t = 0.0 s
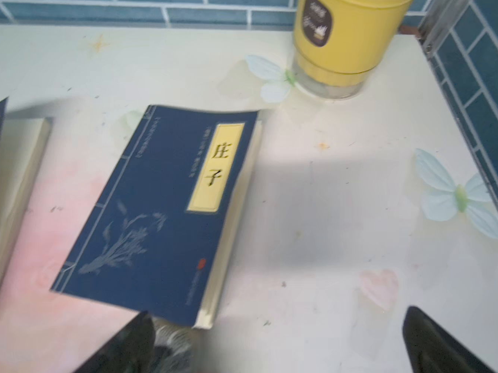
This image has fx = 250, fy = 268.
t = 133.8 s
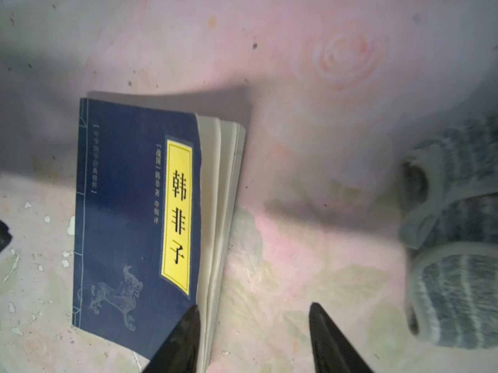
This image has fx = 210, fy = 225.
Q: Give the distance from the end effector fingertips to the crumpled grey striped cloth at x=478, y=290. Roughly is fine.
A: 0.13 m.
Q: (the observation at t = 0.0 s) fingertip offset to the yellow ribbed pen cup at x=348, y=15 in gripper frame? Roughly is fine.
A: 0.07 m to the right; 0.11 m up; 0.20 m forward.
